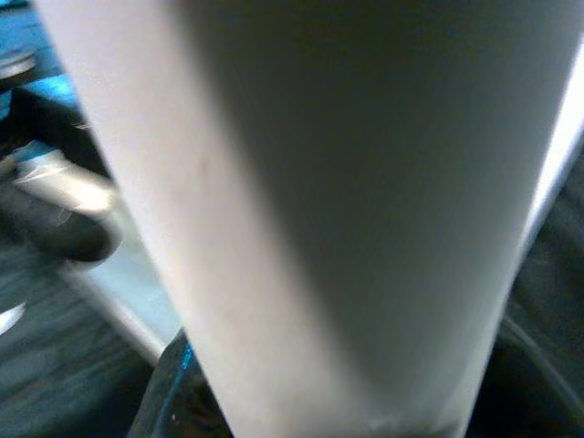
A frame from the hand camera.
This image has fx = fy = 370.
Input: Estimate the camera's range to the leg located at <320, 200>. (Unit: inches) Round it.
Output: about 2 inches
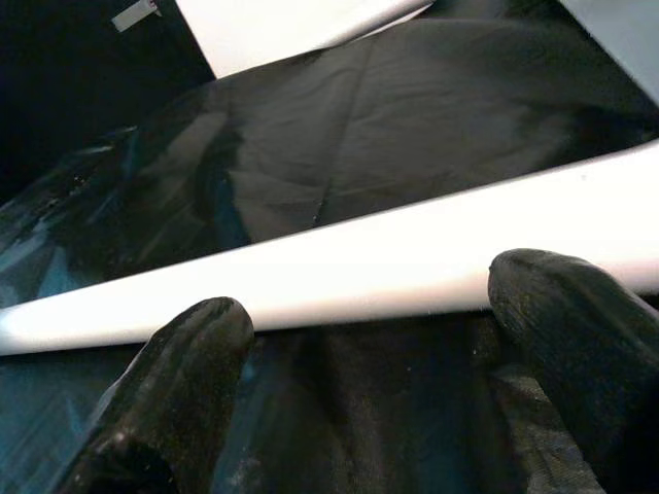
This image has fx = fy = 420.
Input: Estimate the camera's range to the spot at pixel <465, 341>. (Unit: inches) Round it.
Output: about 5 inches
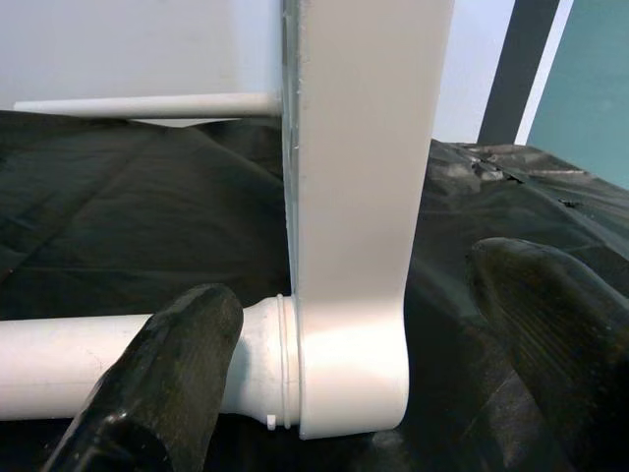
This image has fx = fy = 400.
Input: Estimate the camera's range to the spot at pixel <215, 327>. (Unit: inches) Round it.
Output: about 3 inches
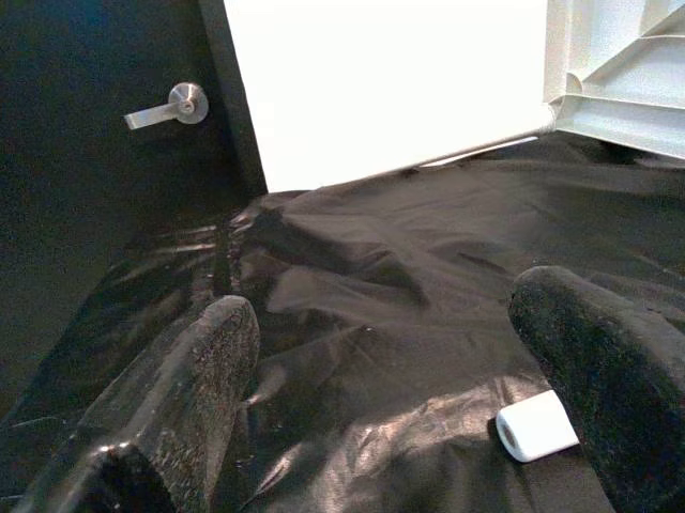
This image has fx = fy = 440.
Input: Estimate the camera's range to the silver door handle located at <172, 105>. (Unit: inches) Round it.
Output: about 23 inches
